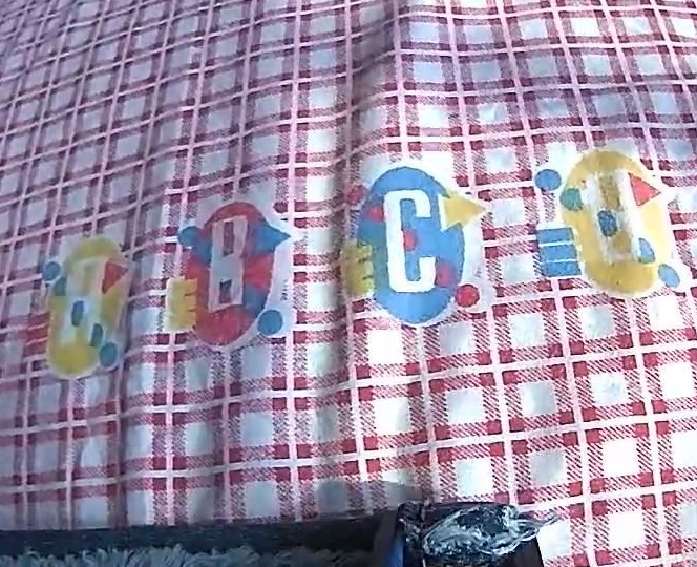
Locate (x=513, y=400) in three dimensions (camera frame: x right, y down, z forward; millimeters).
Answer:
(34, 24, 130)

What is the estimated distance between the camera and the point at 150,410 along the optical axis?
5.79 inches

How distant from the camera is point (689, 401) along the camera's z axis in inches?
4.78

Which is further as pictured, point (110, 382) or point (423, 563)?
point (110, 382)

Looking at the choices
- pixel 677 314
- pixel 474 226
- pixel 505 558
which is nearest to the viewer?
pixel 505 558

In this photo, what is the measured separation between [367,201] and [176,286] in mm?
52

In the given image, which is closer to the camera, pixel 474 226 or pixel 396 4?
pixel 474 226

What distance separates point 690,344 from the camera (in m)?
0.126

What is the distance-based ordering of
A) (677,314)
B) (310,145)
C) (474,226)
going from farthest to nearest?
(310,145) > (474,226) > (677,314)

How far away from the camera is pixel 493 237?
5.79 inches

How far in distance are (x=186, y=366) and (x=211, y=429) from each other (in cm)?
1.7

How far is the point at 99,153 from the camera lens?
18.8 centimetres

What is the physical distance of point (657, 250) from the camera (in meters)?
0.136

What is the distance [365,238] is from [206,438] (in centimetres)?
5.9

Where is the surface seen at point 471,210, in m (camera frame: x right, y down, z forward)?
(0.029, -0.017, 0.151)

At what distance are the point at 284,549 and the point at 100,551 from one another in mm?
41

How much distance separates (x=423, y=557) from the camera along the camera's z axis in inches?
4.27

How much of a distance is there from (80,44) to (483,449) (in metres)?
0.199

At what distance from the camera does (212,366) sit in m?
0.149

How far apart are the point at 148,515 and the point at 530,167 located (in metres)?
0.122

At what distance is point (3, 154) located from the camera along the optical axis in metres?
0.200

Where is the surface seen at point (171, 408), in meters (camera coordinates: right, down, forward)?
(-0.042, 0.028, 0.147)

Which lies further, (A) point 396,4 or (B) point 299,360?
(A) point 396,4
